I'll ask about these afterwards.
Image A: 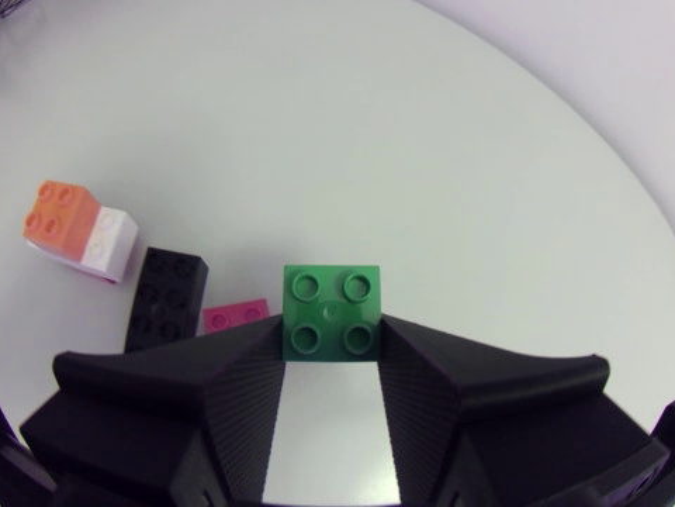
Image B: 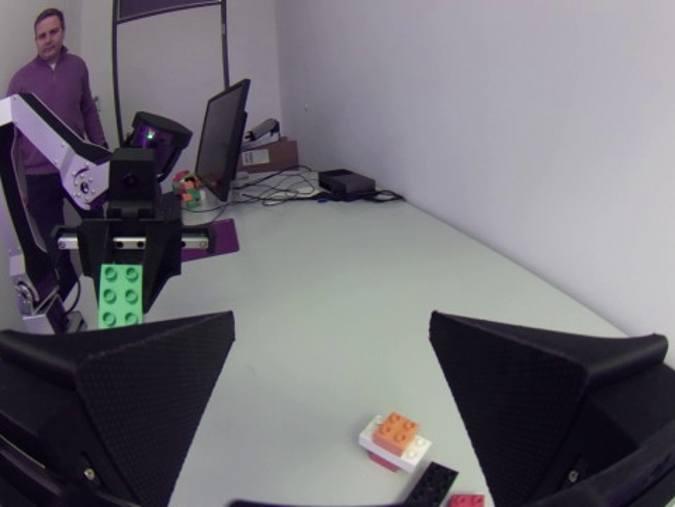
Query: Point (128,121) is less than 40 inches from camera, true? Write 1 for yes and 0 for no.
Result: 0
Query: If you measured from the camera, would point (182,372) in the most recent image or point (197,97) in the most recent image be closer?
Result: Point (182,372) in the most recent image.
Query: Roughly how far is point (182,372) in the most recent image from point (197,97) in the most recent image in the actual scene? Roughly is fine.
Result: 110 inches.
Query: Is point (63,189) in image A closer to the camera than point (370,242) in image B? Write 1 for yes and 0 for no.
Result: 1
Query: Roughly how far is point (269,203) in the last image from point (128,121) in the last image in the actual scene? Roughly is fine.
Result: 82 inches.
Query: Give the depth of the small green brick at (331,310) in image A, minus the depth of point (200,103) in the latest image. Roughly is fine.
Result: -86 inches.
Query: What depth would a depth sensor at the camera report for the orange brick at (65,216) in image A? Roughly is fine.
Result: 4 inches.
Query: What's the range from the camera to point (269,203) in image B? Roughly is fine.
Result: 43 inches.
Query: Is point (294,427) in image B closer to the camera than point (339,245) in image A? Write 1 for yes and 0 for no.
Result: 0
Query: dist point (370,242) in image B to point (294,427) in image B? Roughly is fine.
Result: 20 inches.
